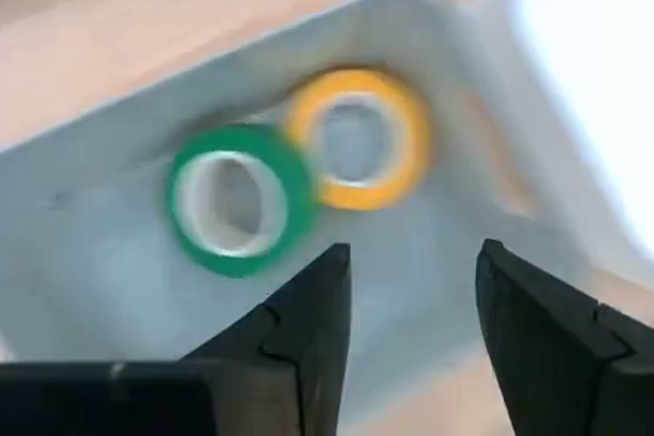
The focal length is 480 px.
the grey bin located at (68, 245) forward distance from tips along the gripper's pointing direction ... 3in
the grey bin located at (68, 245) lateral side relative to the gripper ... left
